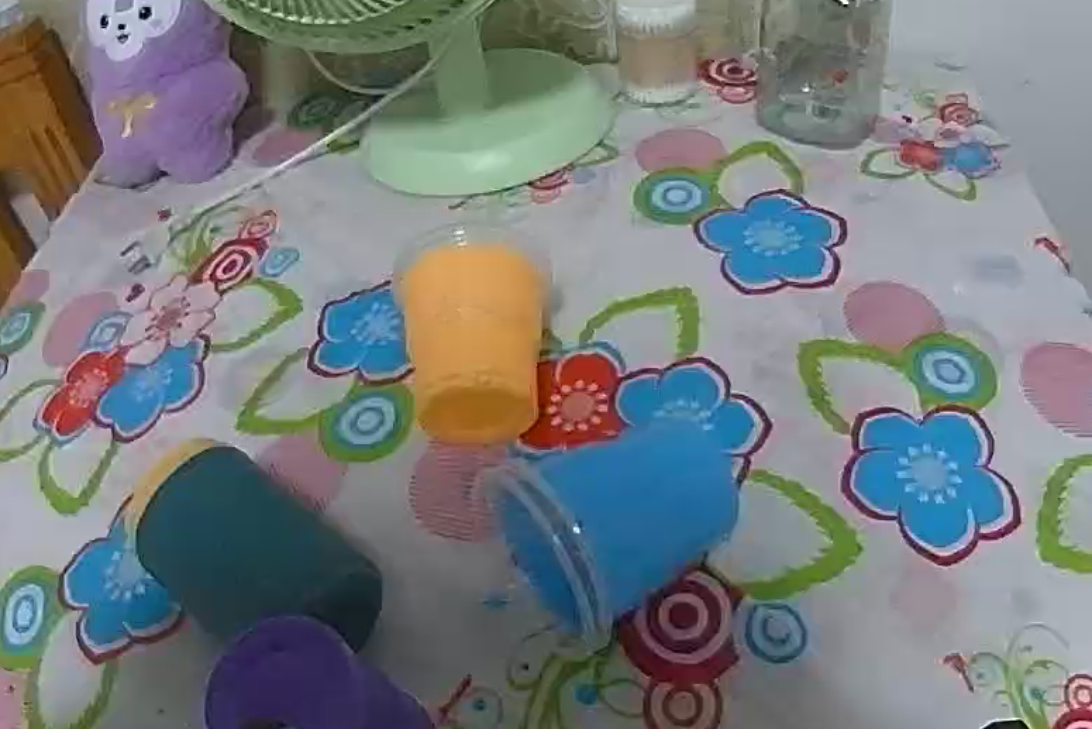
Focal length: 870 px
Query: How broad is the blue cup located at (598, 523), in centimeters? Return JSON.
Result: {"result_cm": 5.9}
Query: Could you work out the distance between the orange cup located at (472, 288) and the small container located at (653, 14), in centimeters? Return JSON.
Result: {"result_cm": 28.1}
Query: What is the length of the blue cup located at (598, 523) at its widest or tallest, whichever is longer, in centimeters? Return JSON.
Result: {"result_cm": 9.2}
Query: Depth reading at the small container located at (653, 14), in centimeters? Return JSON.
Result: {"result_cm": 51.2}
